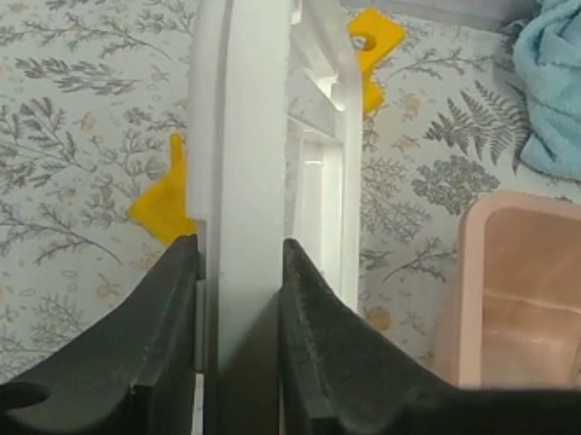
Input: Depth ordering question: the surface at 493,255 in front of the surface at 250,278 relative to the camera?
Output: No.
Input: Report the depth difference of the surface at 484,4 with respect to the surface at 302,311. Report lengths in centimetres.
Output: 62 cm.
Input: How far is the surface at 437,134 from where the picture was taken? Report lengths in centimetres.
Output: 65 cm.
